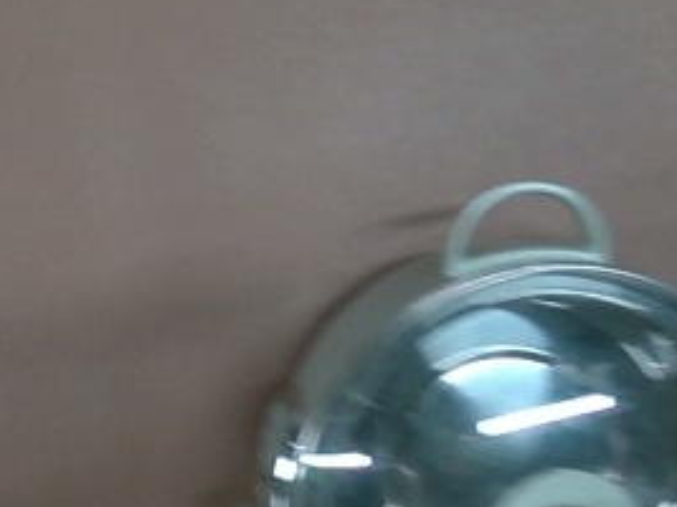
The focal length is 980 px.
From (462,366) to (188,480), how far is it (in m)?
0.190

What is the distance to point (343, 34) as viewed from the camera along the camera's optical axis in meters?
0.557

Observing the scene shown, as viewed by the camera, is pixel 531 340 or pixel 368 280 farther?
pixel 368 280

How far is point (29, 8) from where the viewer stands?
0.547 metres

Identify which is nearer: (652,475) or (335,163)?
(652,475)

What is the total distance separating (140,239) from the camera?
1.832 ft

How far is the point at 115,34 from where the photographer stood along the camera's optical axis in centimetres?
55.0

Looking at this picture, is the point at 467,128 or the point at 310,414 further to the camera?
the point at 467,128

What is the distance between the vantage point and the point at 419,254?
1.863 ft

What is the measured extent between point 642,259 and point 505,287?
0.527ft

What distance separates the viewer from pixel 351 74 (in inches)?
22.01

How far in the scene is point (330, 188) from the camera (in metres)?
0.563

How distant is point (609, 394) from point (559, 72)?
0.188m

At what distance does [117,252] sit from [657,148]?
31.0cm

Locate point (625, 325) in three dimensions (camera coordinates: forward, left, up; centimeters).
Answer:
(46.2, -13.2, -3.4)

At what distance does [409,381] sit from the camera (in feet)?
1.544

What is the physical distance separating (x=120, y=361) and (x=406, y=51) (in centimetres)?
23.7

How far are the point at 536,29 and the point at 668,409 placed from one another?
0.222 meters

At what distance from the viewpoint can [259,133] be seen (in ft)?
1.832

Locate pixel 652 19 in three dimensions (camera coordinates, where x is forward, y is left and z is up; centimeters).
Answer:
(56.6, -17.1, 12.6)

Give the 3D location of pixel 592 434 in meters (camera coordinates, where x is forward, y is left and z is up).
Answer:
(0.480, -0.124, -0.089)
